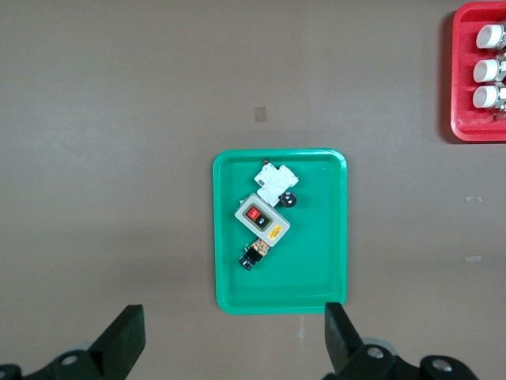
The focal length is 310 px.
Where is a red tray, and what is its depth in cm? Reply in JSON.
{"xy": [473, 124], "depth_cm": 61.5}
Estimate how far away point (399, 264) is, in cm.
63.9
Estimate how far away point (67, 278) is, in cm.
64.1
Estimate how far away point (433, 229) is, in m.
0.634
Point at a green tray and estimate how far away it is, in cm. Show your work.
Position in the image: (301, 276)
Edges: (279, 150), (283, 313)
Size in the image = √((283 - 279)² + (313 - 150)²) = 163 px
True size ≈ 32.8 cm
Distance from the camera = focal length × true size / size in the image = 310 × 32.8 / 163 = 62.4 cm
